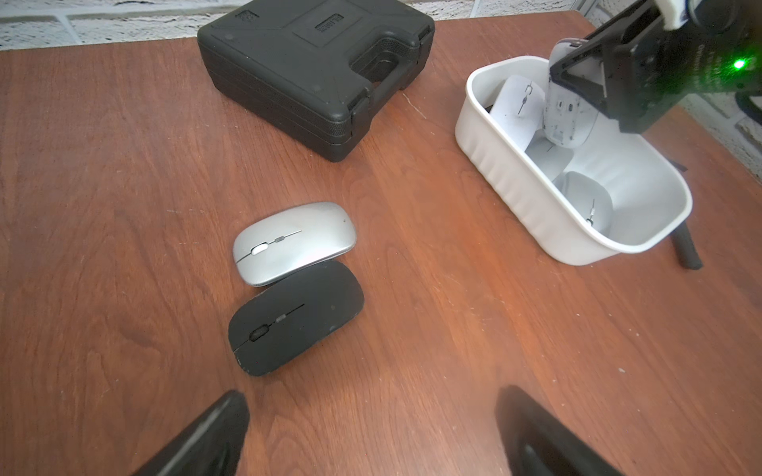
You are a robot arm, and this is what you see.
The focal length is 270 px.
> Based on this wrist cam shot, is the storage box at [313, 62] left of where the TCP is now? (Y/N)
Y.
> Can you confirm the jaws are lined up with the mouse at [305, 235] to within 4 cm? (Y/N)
N.
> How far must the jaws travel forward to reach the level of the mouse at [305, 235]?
About 0.156 m, forward only.
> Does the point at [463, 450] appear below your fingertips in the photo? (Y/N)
Y.
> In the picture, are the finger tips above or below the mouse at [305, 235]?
The finger tips appear below the mouse at [305, 235] in the picture.
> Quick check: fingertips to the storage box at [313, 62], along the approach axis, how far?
0.267 m or so.
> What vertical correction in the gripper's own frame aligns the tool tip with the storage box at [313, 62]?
Go 0.121 m up.
